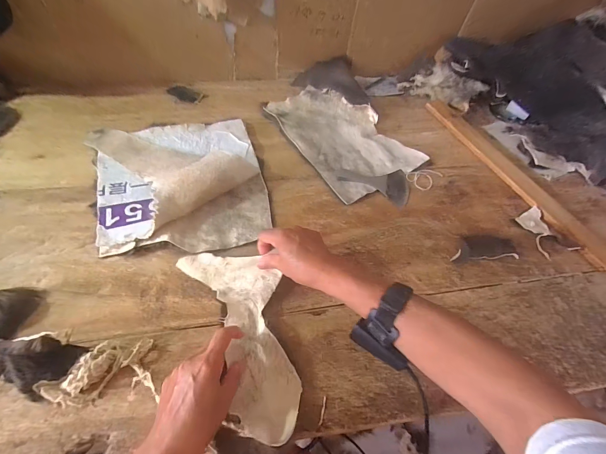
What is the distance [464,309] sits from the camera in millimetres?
429

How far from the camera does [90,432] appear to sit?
321 mm

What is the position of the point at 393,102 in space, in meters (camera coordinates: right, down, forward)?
(0.232, -0.320, 0.729)

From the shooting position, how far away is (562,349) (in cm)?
40.6

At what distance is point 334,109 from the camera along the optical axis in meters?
0.689

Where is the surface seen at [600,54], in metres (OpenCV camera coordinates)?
(0.667, -0.386, 0.636)

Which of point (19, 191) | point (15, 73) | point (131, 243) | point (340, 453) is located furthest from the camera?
point (340, 453)

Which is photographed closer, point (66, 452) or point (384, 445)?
point (66, 452)

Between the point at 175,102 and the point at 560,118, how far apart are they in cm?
89.1

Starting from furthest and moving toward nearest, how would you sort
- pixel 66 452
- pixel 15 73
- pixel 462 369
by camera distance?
1. pixel 15 73
2. pixel 66 452
3. pixel 462 369

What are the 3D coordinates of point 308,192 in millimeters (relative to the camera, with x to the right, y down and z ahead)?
(10, -65, 537)

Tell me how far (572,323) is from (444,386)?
1.059ft

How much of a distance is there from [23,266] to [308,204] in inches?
17.82

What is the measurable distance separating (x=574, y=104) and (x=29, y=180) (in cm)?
113.8

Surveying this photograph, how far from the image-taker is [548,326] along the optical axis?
42.5cm

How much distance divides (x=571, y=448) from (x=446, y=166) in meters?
0.528

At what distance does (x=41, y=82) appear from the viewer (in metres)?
0.659

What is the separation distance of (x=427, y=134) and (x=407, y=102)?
128 millimetres

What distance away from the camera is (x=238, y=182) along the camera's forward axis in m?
0.506

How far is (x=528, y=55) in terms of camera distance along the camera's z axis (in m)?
0.711

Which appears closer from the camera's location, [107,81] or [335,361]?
[335,361]

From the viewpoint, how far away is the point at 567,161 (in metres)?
0.612

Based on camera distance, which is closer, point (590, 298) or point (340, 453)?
point (590, 298)
